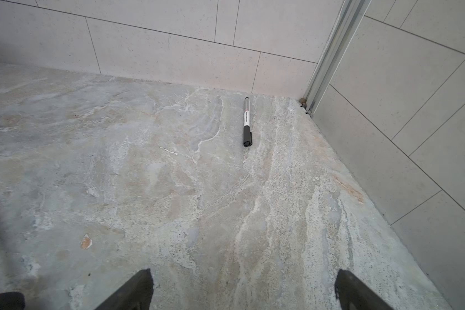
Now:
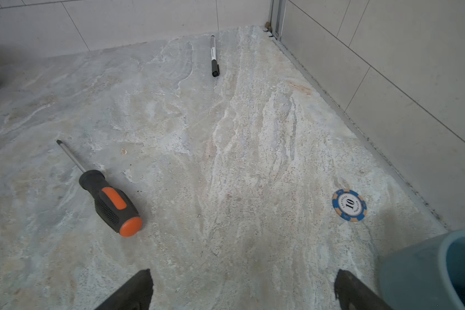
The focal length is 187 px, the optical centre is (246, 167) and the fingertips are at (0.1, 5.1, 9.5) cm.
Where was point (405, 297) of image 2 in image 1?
out of view
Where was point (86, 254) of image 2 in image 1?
out of view
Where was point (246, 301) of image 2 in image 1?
out of view
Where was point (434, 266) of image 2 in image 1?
out of view
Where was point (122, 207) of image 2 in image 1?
out of view
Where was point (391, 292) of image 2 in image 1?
out of view
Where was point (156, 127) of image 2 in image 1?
[153, 206]
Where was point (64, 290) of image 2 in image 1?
out of view
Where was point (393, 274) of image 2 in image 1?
out of view
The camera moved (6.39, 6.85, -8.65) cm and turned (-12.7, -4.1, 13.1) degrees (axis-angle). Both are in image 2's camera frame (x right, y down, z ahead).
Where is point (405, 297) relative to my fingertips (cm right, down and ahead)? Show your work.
In image 1: out of view, so can't triangulate
Estimated depth ~ 14.9 cm
Right of the camera ~ 12.8 cm
Down from the camera ~ 9.7 cm
From the fingertips = (right, down, depth) - fingertips = (12.8, 9.7, 14.9) - (0.1, 5.1, 9.5) = (12.7, 4.6, 5.4) cm
Between the fingers? no
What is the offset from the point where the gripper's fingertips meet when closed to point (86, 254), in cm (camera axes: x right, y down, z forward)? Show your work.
In image 1: out of view, so can't triangulate
Estimated depth ~ 19.1 cm
Right of the camera ~ -16.3 cm
Down from the camera ~ 8.3 cm
From the fingertips = (right, down, depth) - fingertips = (-16.3, 8.3, 19.1) - (0.1, 5.1, 9.5) = (-16.4, 3.2, 9.6) cm
Between the fingers? no
